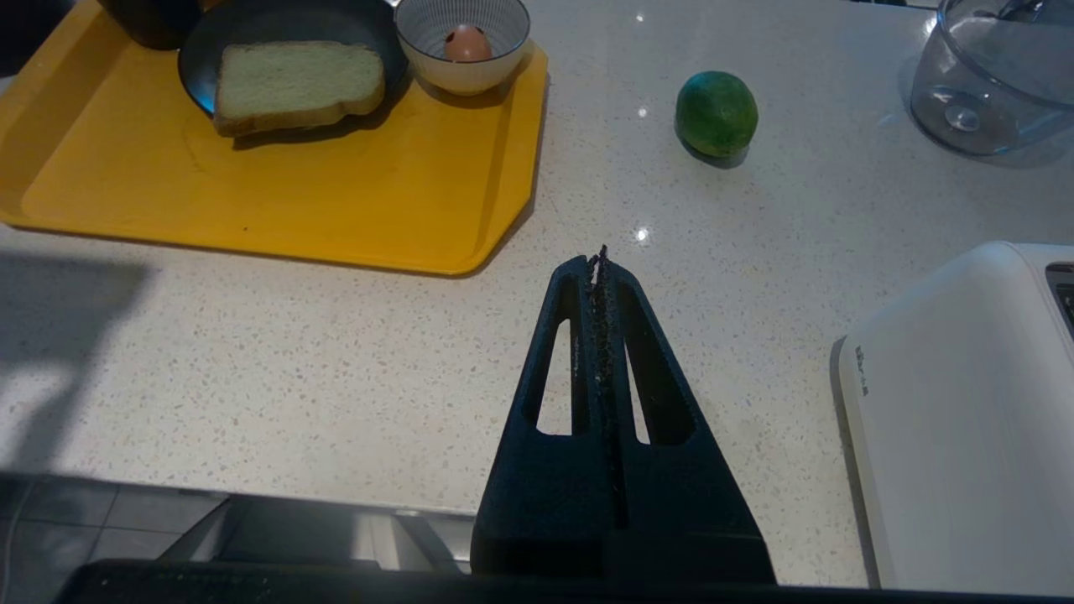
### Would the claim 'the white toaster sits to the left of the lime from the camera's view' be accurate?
no

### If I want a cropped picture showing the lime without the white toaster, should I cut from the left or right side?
right

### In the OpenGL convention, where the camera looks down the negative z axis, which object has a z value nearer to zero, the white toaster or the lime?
the white toaster

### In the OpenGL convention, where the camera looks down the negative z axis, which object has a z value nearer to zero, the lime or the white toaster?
the white toaster

